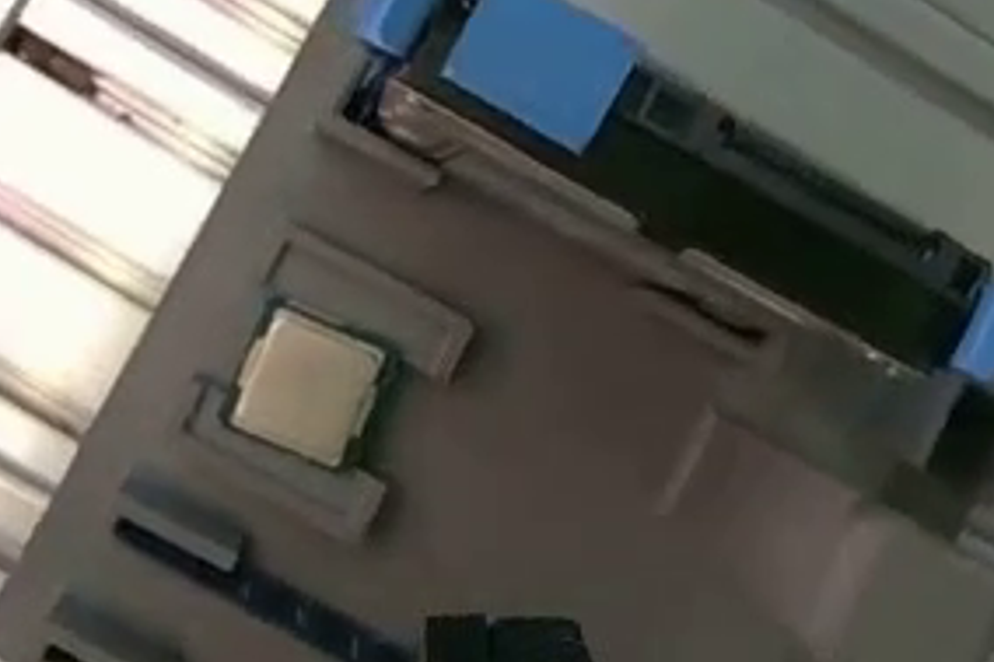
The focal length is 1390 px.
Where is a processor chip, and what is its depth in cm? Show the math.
Position in the image: (309, 383)
Edge pixels: (245, 359), (365, 415)
Size in the image = sqrt((365 - 245)^2 + (415 - 359)^2) = 132 px
Physical size ≈ 3.4 cm
Depth = focal length * physical size / size in the image = 1390 * 3.4 / 132 = 35.8 cm
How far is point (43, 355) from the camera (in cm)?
37.3
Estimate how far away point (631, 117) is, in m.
0.223
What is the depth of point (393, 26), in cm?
21.5
